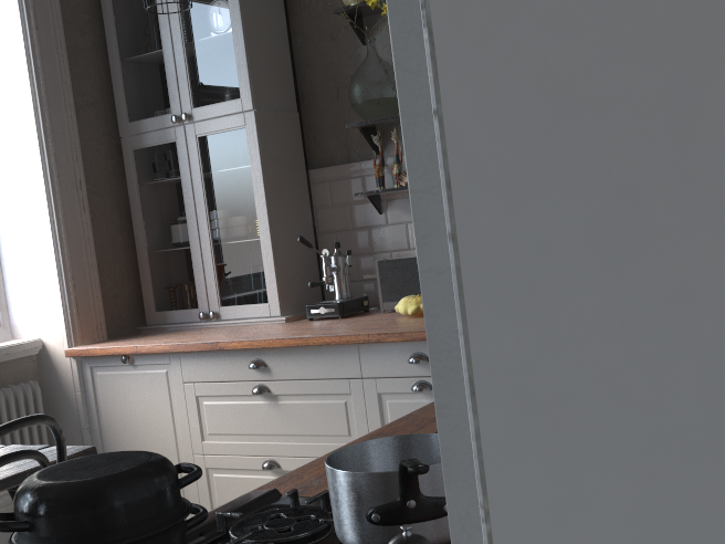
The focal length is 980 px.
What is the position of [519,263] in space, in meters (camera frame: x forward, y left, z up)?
(0.44, -0.07, 0.00)

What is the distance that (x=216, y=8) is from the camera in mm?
4291

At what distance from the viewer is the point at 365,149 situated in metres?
4.44

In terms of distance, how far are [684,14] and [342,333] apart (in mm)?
3204

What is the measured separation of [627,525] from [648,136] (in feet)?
0.56

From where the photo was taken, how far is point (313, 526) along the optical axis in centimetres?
124

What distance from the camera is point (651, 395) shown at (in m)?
0.42

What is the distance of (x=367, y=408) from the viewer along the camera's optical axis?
357 cm

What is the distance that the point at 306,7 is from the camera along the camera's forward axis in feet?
14.8

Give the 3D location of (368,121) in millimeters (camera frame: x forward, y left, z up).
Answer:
(4162, -26, 639)

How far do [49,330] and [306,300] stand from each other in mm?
1167

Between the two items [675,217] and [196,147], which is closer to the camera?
[675,217]

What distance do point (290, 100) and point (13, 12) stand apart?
49.5 inches

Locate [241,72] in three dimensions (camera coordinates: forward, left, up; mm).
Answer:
(4245, 524, 862)

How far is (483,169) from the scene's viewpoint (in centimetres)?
45

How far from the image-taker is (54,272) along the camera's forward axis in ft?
14.3

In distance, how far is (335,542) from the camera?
48.7 inches

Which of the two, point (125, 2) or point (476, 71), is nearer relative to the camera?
point (476, 71)

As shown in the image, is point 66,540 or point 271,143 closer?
point 66,540

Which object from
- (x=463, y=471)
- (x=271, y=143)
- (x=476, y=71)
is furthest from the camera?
(x=271, y=143)

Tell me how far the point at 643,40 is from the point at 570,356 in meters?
0.14

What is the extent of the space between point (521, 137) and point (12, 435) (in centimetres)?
418

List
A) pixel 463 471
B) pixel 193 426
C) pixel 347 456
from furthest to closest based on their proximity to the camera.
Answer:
pixel 193 426 → pixel 347 456 → pixel 463 471
